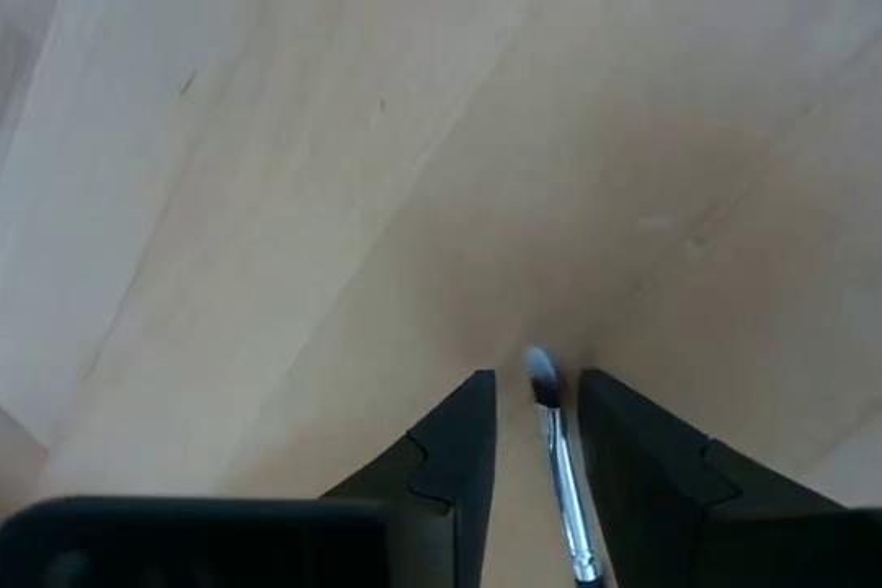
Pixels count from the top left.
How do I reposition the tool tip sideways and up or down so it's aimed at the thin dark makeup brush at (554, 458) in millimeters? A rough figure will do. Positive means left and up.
[-7, -13]

